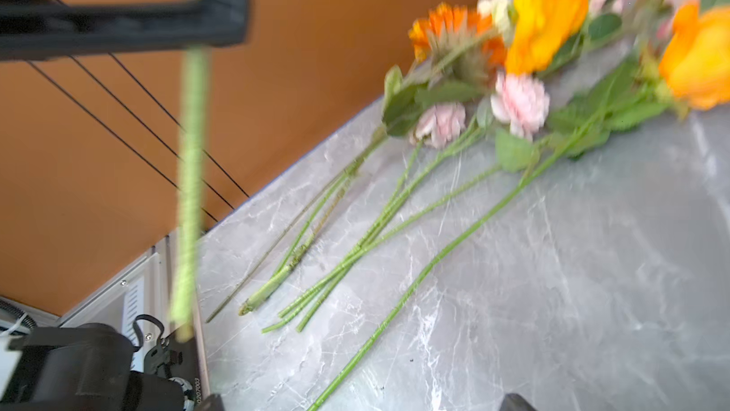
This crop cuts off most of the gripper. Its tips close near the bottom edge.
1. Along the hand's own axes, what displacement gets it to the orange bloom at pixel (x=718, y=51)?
Right by 28.1 cm, then up by 10.1 cm, then forward by 20.6 cm.
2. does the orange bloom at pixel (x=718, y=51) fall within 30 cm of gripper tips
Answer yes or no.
No.
